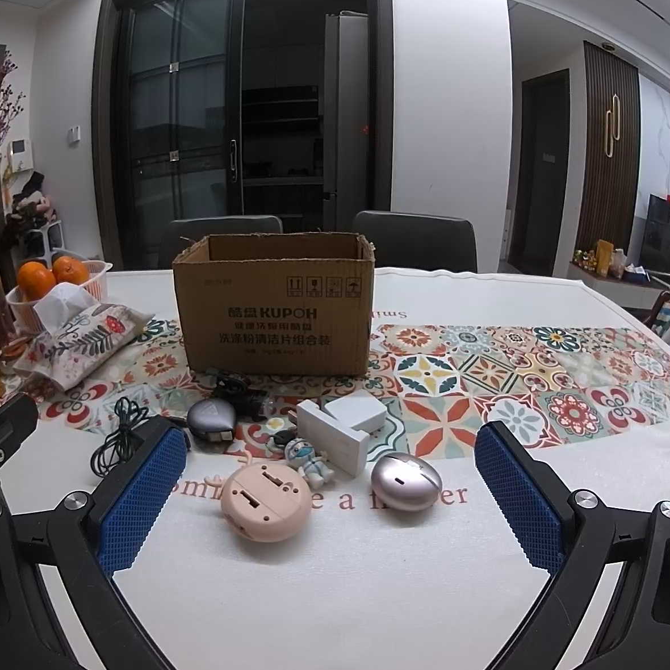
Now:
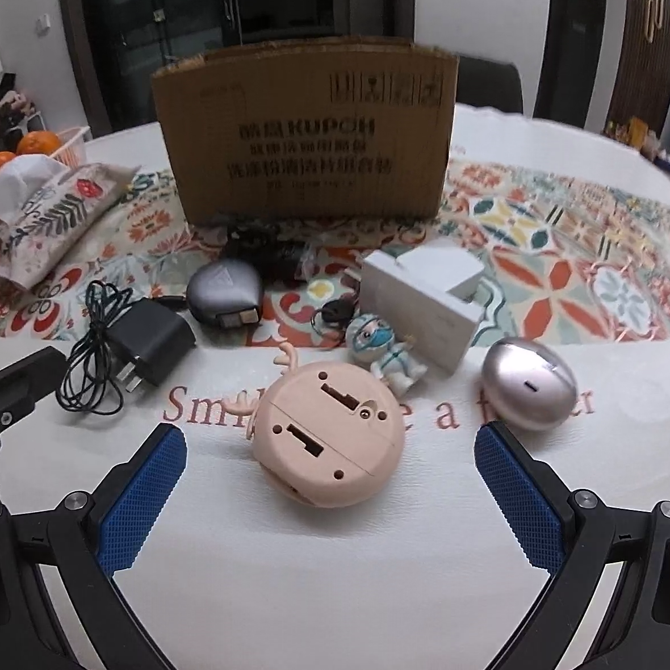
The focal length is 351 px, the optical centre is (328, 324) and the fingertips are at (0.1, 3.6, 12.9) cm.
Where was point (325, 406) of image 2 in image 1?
[263, 483]
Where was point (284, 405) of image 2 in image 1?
[240, 480]
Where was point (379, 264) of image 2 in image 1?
[306, 407]
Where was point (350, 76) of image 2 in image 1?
[300, 279]
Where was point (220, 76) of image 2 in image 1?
[217, 272]
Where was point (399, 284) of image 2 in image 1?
[317, 420]
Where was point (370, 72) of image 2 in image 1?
[312, 275]
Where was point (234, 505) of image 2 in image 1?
[205, 542]
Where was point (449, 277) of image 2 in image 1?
[357, 417]
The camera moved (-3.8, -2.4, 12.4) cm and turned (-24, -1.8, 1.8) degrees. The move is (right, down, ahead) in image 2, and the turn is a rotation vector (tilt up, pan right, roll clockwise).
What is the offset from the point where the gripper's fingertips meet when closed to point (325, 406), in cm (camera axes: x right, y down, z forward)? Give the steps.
Match in image 1: (263, 483)
Lens distortion: too large to triangulate
Depth ≈ 15.2 cm
Right of the camera = (x − centre x) × depth / focal length = (325 − 328) × 15.2 / 351 = -0.1 cm
Down from the camera = (y − centre y) × depth / focal length = (406 − 324) × 15.2 / 351 = 3.6 cm
Offset = (right, down, depth) − fingertips = (-0.1, 3.6, 15.2) − (0.1, 3.6, 12.9) = (-0.2, 0.0, 2.3) cm
Between the fingers? no
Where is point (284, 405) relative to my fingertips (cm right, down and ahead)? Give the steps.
Match in image 1: (240, 480)
Lens distortion: too large to triangulate
Depth ≈ 15.2 cm
Right of the camera = (x − centre x) × depth / focal length = (284 − 328) × 15.2 / 351 = -1.9 cm
Down from the camera = (y − centre y) × depth / focal length = (405 − 324) × 15.2 / 351 = 3.5 cm
Offset = (right, down, depth) − fingertips = (-1.9, 3.5, 15.2) − (0.1, 3.6, 12.9) = (-2.0, -0.1, 2.3) cm
Between the fingers? no
